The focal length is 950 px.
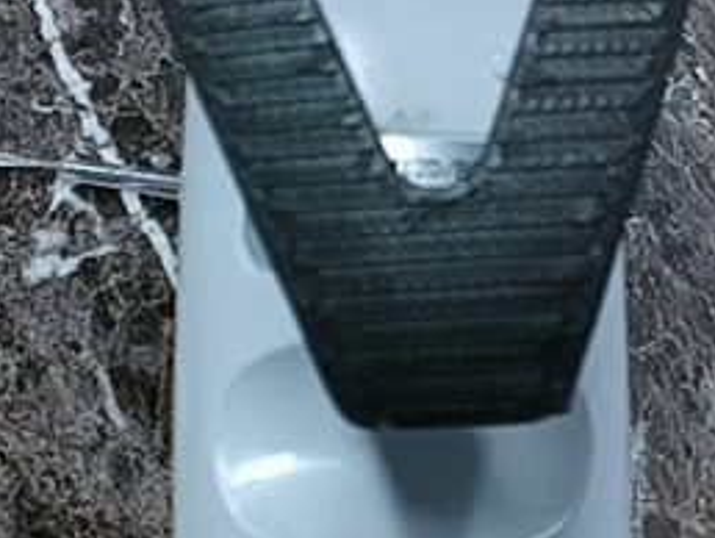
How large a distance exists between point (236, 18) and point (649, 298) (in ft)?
0.976

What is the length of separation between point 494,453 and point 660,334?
0.885 ft

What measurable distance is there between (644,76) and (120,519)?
7.87 inches

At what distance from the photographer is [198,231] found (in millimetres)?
86

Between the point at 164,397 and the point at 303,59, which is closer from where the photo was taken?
the point at 303,59

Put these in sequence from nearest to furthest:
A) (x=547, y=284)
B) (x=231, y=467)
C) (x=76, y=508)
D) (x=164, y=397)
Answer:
1. (x=547, y=284)
2. (x=231, y=467)
3. (x=76, y=508)
4. (x=164, y=397)

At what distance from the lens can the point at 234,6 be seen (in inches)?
2.43

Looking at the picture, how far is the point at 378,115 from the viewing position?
0.268 feet

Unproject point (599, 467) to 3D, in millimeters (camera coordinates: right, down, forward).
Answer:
(21, 17, 80)

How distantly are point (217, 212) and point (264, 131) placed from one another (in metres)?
0.025

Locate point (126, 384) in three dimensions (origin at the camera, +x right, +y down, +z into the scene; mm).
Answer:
(-61, 30, 244)

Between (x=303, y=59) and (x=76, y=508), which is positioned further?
(x=76, y=508)

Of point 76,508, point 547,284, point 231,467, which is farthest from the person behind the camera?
point 76,508

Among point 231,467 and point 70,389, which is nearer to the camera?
point 231,467

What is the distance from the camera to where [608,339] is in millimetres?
84

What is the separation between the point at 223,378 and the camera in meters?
0.082

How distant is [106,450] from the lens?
0.766 feet

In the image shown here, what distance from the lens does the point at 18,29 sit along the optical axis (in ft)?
0.937

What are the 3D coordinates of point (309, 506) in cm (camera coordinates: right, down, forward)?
(-0.4, 2.0, 7.8)

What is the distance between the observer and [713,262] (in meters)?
0.360

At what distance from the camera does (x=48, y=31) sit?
290 millimetres

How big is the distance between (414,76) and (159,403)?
0.181 metres

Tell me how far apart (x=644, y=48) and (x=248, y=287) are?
0.040 meters
